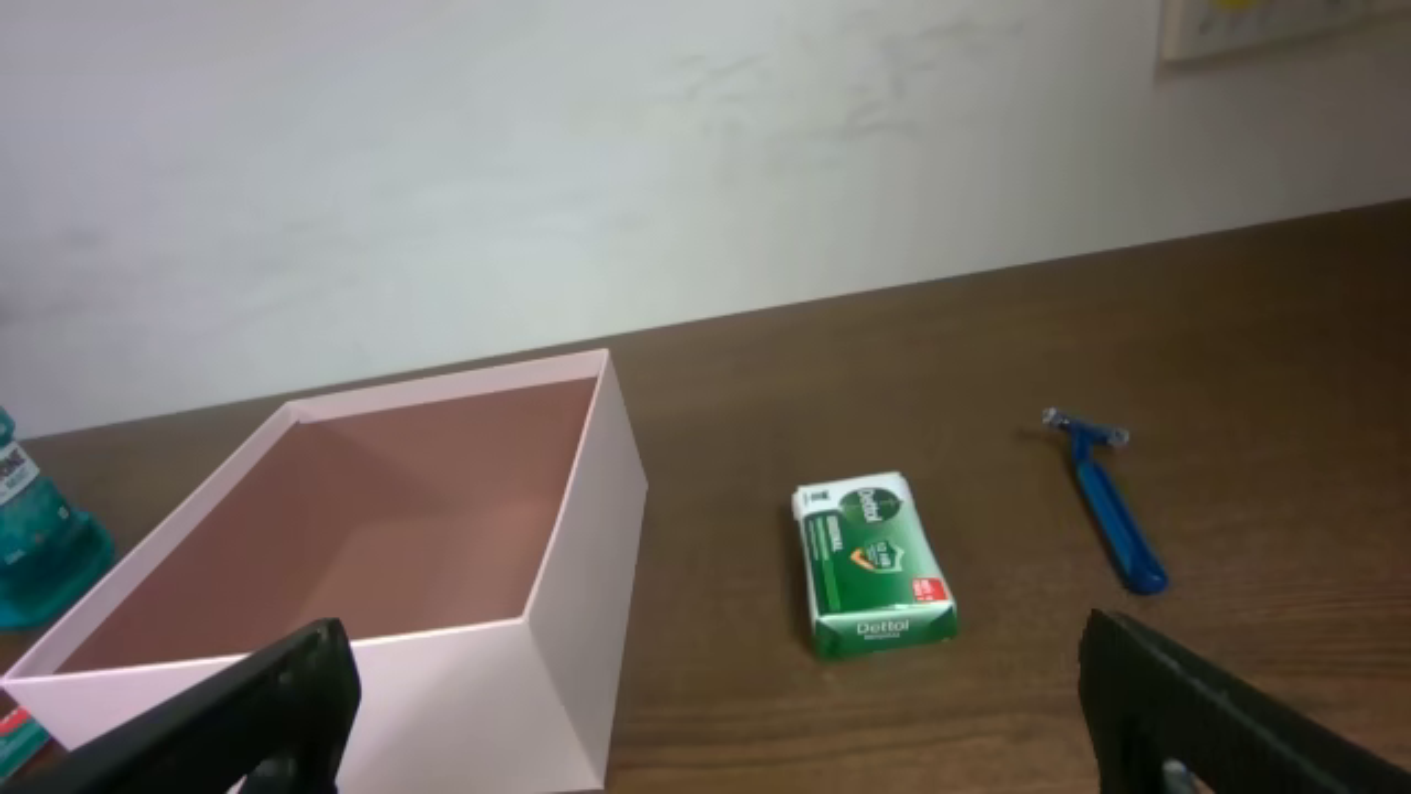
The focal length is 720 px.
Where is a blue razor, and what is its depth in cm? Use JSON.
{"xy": [1138, 565], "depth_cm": 29.6}
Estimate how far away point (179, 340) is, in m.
0.659
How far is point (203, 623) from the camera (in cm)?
32.2
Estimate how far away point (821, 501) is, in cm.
34.2
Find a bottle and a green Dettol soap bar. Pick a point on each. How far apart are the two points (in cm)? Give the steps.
Bottle: pixel (56, 543), depth: about 44.5 cm
Green Dettol soap bar: pixel (878, 592), depth: about 28.9 cm
Difference in the image plane: about 47.6 cm
Depth difference = 44.5 - 28.9 = 15.6 cm
Total distance = sqrt(difference in the image plane^2 + depth difference^2) = sqrt(47.6^2 + 15.6^2) = 50.1 cm
